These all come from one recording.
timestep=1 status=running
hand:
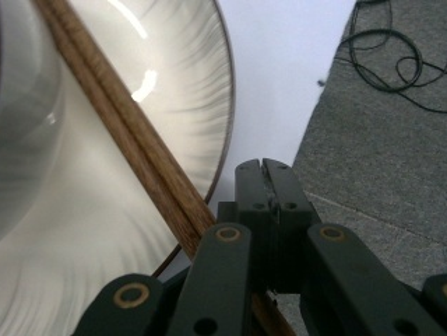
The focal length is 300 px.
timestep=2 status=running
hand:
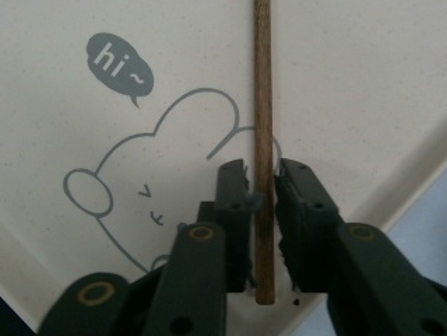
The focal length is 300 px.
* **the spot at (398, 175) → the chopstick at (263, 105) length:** 6 centimetres.
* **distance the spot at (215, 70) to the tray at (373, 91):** 6 centimetres.
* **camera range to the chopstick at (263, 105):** 12 centimetres.
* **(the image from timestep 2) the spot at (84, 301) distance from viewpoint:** 6 centimetres.
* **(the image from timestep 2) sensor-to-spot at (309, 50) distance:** 12 centimetres.
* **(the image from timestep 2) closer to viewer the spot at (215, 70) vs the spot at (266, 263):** The spot at (266, 263).
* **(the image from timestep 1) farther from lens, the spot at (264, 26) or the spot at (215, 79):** The spot at (264, 26).
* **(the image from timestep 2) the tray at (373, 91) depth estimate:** 12 centimetres.
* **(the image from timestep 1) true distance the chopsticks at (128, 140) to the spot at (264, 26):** 9 centimetres.
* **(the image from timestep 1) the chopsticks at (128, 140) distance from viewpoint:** 10 centimetres.
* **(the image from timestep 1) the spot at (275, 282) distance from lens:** 8 centimetres.
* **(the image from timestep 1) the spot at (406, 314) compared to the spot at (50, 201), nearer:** The spot at (406, 314).
